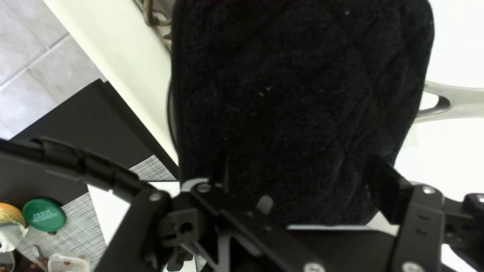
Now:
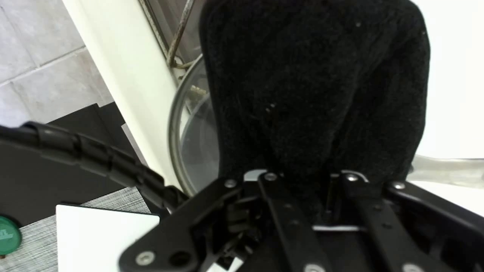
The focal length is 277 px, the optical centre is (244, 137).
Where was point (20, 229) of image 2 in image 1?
[62, 207]
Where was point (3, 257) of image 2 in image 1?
[54, 233]
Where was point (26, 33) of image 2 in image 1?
[27, 16]
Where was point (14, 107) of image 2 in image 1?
[38, 94]
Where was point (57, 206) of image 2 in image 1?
[88, 185]
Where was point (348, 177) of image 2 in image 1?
moved
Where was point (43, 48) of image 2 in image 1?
[48, 29]
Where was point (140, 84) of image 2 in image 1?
[126, 51]
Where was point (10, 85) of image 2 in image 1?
[27, 73]
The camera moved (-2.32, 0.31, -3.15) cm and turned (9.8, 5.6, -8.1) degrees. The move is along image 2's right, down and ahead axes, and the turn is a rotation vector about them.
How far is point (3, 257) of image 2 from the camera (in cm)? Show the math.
In image 1: (54, 233)
Lens distortion: small
Without the rotation = (54, 233) rotated by (-9.8, -5.6, 8.1) degrees = (-23, 265)
Shift in x = -23 - 3 = -26 px
Pixels from centre = -23 - 244 = -267 px
Depth = (focal length · move right - pixels from centre · move ahead) / shift = (277 · (-2.32) - (-267) · (-3.15)) / (-26) = (-642.64 - 841.05) / (-26) = -1483.69 / (-26) = 57.1 cm
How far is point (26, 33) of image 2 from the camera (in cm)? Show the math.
In image 1: (27, 16)
Lens distortion: small
Without the rotation = (27, 16) rotated by (-9.8, -5.6, 8.1) degrees = (14, 31)
Shift in x = 14 - 26 = -12 px
Pixels from centre = 14 - 244 = -230 px
Depth = (focal length · move right - pixels from centre · move ahead) / shift = (277 · (-2.32) - (-230) · (-3.15)) / (-12) = (-642.64 - 724.5) / (-12) = -1367.14 / (-12) = 113.9 cm
